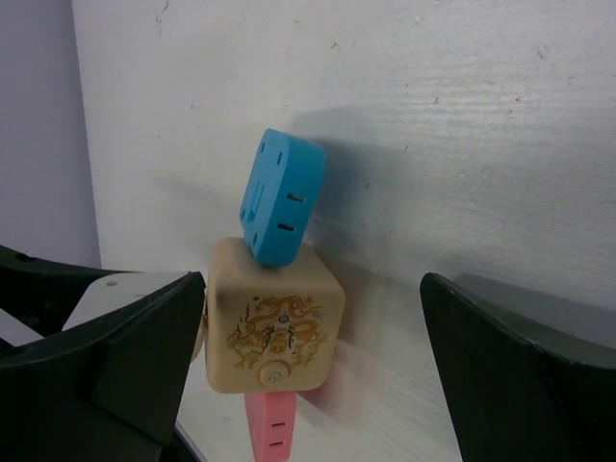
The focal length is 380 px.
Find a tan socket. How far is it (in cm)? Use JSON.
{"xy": [274, 318], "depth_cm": 15.9}
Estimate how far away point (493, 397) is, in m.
0.090
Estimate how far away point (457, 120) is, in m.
0.143
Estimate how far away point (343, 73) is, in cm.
18.0
